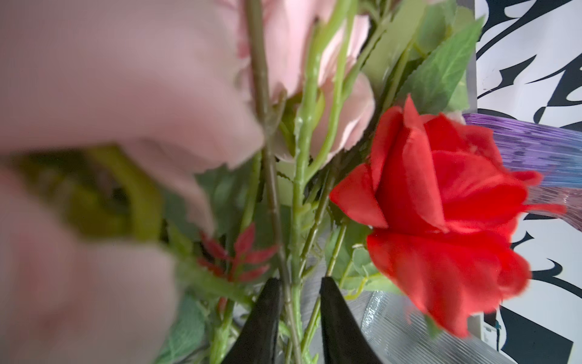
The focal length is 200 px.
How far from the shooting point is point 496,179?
0.08m

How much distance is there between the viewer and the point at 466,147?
0.08 m

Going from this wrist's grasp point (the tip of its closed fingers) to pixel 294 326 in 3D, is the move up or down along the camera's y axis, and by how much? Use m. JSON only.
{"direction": "down", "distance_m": 0.030}

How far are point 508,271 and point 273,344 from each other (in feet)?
0.31

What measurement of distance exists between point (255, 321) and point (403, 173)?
72 mm

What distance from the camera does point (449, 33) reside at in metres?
0.09

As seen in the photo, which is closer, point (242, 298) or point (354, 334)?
point (354, 334)

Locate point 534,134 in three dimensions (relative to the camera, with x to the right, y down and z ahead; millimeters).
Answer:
(332, -52, 285)

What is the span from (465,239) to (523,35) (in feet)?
1.70

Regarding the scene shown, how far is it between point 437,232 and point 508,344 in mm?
838

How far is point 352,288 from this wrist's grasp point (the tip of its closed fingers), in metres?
0.05

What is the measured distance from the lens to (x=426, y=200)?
74 millimetres

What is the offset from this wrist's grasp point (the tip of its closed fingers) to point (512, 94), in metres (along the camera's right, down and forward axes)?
(0.541, -0.238, 0.417)

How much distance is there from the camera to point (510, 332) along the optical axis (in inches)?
22.44

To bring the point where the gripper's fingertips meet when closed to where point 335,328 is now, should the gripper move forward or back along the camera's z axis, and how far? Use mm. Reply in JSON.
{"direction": "back", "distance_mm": 30}

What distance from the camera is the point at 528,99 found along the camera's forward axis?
20.00 inches

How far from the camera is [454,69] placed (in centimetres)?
9.6

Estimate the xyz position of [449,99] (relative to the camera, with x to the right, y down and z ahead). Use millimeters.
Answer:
(76, -35, 103)

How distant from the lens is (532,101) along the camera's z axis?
507 mm

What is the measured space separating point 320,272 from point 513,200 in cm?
11.7

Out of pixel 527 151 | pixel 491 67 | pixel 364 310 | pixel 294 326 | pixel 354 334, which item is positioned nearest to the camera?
pixel 354 334

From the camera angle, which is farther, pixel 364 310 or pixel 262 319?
pixel 364 310

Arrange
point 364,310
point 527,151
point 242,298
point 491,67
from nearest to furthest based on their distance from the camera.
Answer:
point 242,298
point 364,310
point 527,151
point 491,67

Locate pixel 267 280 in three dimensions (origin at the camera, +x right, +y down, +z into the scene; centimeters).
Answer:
(-1.3, 4.3, 8.7)

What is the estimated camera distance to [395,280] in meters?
0.08

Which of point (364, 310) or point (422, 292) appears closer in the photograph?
point (422, 292)
